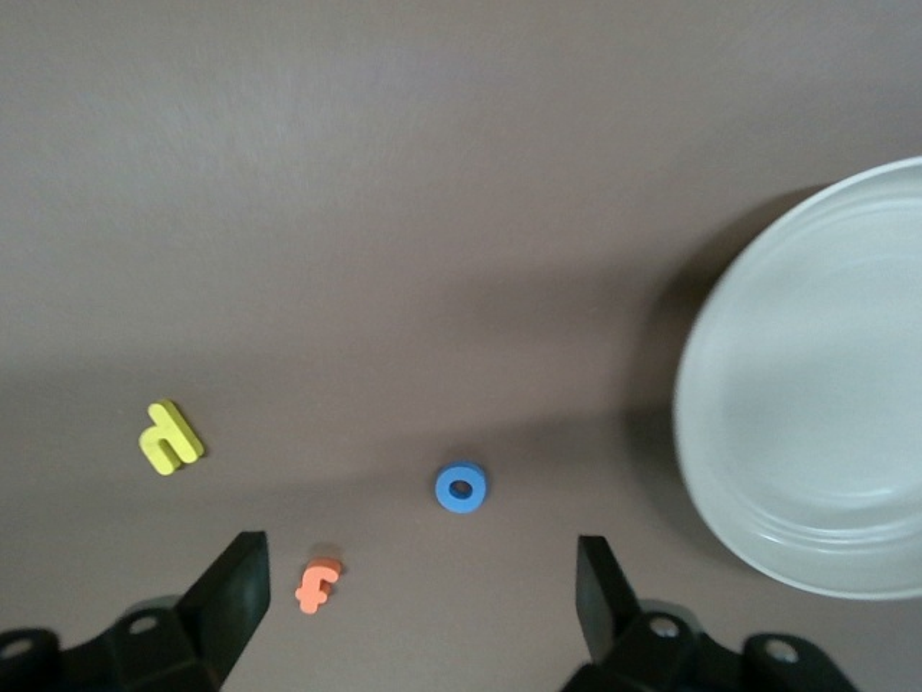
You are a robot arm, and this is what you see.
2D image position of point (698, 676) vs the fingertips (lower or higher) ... lower
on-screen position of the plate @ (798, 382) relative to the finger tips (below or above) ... above
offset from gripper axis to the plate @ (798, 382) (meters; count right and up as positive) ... [0.167, 0.033]
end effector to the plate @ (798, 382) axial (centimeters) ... 9.6
